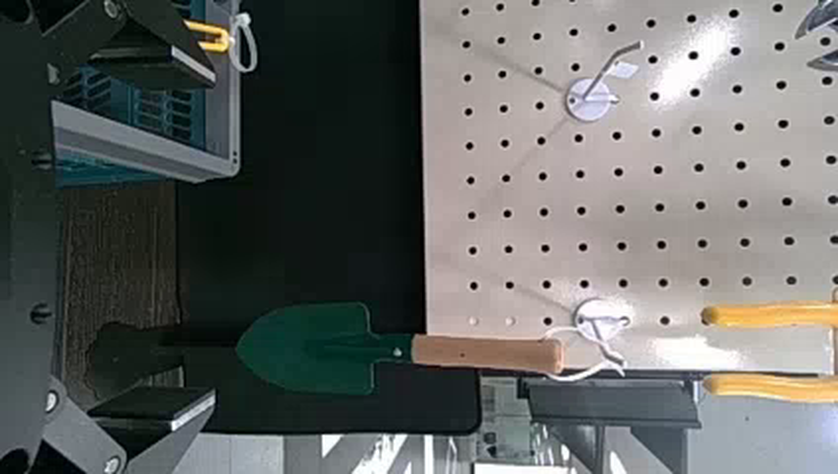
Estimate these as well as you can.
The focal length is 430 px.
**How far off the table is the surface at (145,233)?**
1.3 inches

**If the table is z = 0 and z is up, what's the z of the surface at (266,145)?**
0.0 inches

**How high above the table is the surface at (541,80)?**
1.0 inches

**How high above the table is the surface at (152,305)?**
1.2 inches

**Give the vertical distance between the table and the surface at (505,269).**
1.3 inches

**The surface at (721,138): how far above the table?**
1.3 inches

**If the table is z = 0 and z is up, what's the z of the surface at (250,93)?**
0.0 inches

